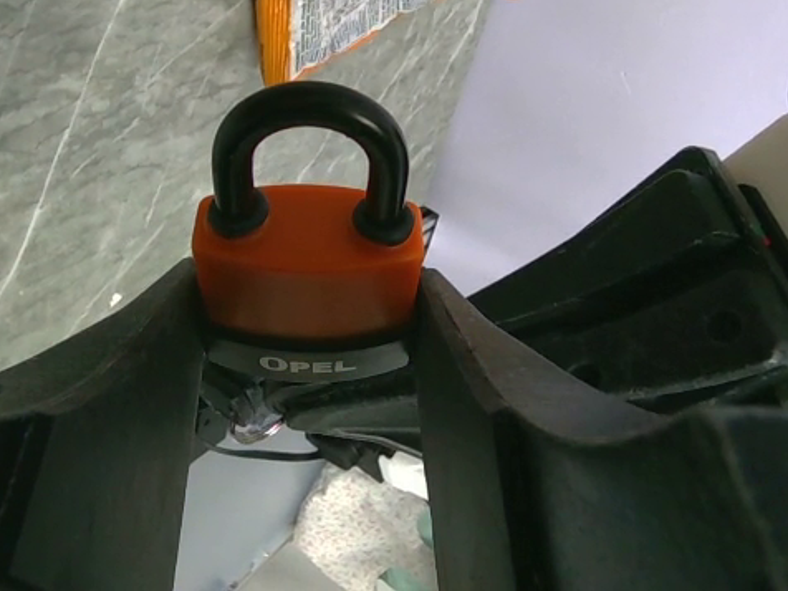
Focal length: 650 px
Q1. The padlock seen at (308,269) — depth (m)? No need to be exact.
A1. 0.11 m

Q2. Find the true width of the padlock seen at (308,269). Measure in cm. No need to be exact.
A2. 4 cm

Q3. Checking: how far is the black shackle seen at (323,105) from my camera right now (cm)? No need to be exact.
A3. 10 cm

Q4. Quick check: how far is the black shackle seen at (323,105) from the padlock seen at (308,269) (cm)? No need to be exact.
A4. 3 cm

